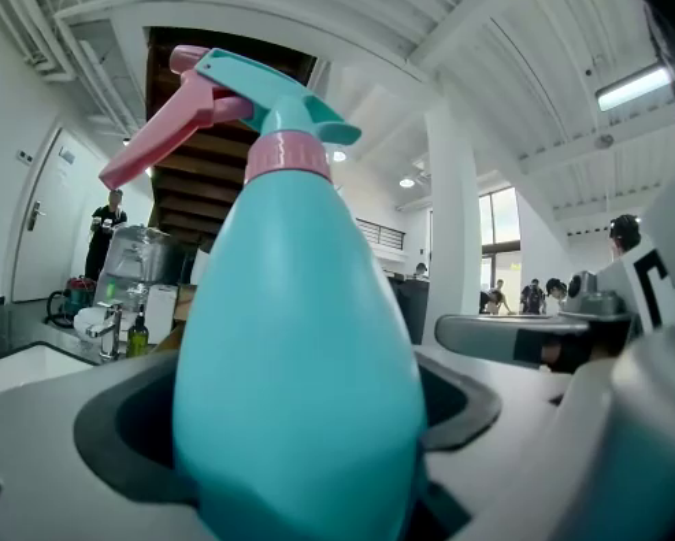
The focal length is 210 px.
**in the picture how much farther away the spot at pixel x=407, y=189 is than the spot at pixel x=143, y=329
a. 7135 mm
b. 1689 mm
c. 3472 mm**
a

**in the picture how much farther away the spot at pixel x=330, y=59 is than the spot at pixel x=143, y=341
a. 1081 mm
b. 583 mm**
b

**How far back from the lens is the spot at pixel x=156, y=259?
a. 814 mm
b. 538 mm
c. 1233 mm
d. 1868 mm**
c

